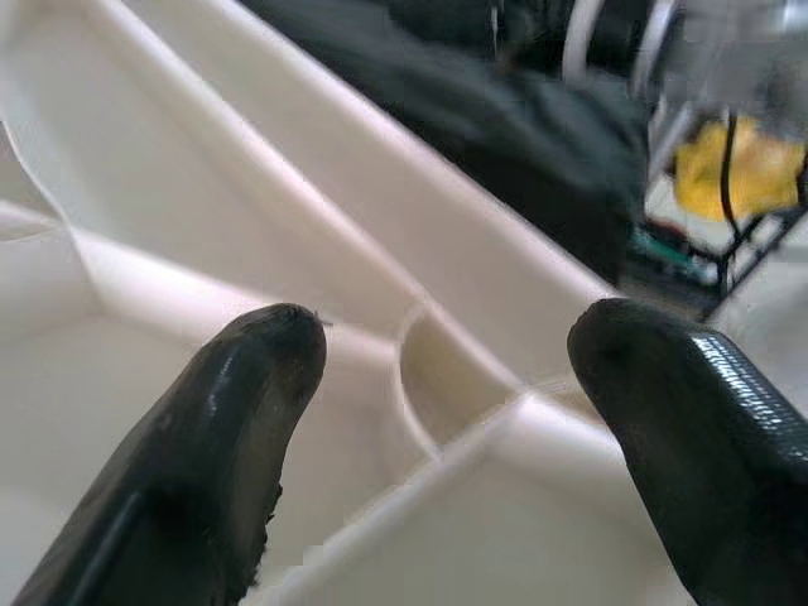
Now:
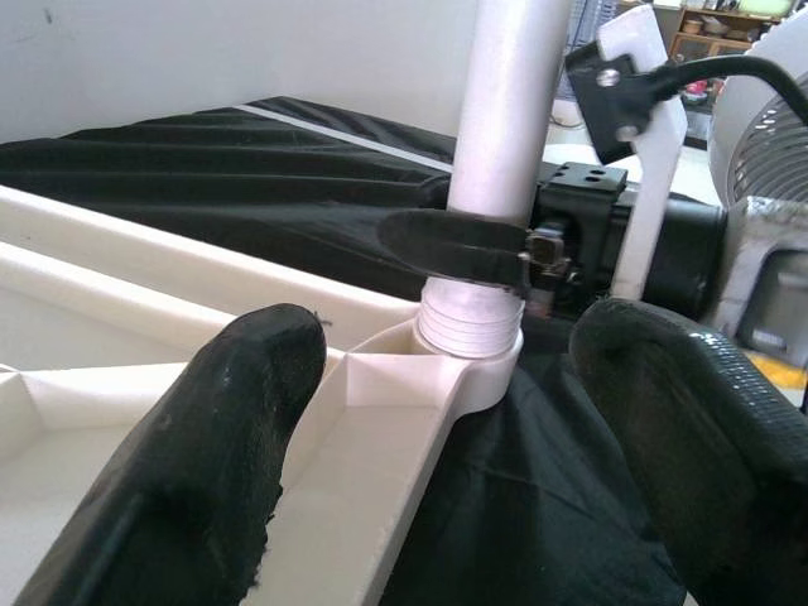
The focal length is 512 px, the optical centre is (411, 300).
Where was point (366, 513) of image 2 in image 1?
[377, 142]
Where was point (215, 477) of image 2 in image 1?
on the gripper
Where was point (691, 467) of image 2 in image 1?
on the gripper
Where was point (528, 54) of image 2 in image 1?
out of view
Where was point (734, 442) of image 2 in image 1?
on the gripper
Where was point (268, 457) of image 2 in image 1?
on the gripper
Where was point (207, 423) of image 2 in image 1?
on the gripper
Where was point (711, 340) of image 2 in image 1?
on the gripper
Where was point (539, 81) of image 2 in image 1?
out of view
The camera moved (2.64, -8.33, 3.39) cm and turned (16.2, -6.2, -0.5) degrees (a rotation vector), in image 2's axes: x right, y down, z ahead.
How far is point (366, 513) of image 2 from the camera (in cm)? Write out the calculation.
Same point in image 1: (377, 142)
Lens distortion: small
Corrected for the turn = (377, 142) rotated by (-16.2, 6.2, 0.5) degrees = (434, 292)
Disparity in y = 292 - 513 = -221 px
Pixels from centre = 292 - 300 = -8 px
Depth = (focal length · move down - pixels from centre · move ahead) / disparity = (512 · (-8.33) - (-8) · 3.39) / (-221) = (-4264.96 - (-27.12)) / (-221) = -4237.84 / (-221) = 19.2 cm
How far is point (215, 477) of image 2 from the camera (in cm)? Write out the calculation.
Same point in image 1: it moves with the camera, so can't triangulate
Estimated depth ≈ 5.7 cm
